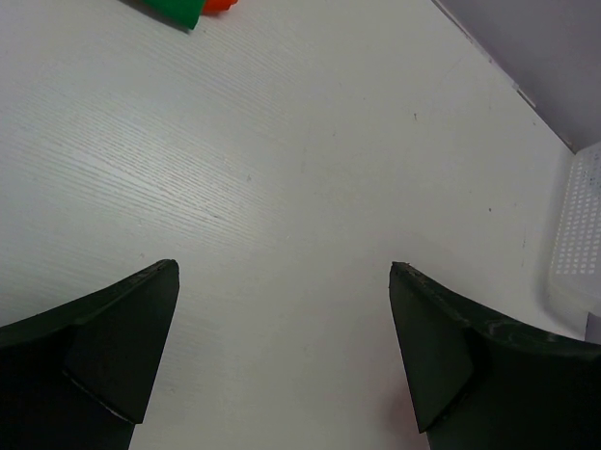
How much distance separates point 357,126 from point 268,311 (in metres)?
0.238

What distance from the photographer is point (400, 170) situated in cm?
48.8

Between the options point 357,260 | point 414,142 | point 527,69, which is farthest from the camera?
point 527,69

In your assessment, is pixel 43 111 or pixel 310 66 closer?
pixel 43 111

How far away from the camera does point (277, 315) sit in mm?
392

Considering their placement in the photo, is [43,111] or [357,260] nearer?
[43,111]

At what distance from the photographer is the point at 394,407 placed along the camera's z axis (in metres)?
0.476

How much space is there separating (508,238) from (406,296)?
1.890ft

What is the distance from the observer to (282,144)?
39.8 centimetres

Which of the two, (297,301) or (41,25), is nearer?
(41,25)

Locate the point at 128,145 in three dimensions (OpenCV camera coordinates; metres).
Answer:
(-0.146, -0.068, 0.320)

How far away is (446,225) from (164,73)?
0.405 meters

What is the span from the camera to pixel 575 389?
5.2cm

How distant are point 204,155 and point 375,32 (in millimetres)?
279

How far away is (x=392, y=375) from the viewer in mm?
476

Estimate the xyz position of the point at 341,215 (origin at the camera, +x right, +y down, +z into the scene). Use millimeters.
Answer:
(46, -11, 437)

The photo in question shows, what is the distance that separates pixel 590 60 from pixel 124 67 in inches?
25.82

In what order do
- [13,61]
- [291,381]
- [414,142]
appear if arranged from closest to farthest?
[13,61] < [291,381] < [414,142]

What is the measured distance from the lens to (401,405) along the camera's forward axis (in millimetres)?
484

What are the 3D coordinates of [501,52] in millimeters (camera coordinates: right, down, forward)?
(324, -279, 611)

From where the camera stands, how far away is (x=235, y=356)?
36.7cm

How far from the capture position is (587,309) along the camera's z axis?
2.260 feet

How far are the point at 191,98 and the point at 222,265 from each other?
0.158 m
